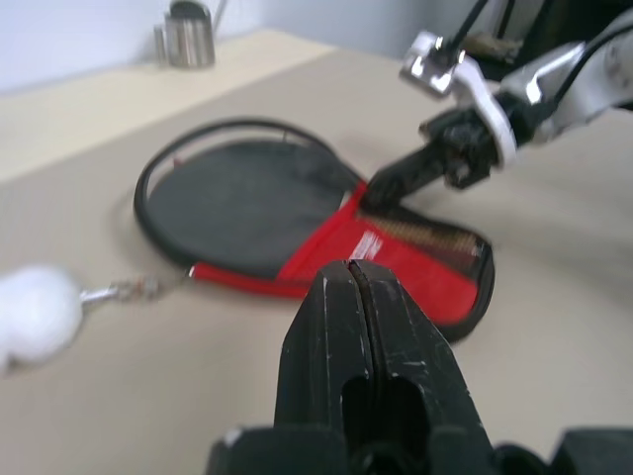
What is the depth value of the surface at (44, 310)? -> Roughly 20.1 centimeters.
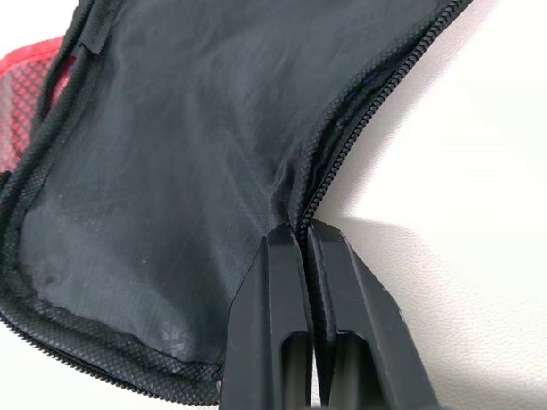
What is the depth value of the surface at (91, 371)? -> Roughly 9.3 centimeters.
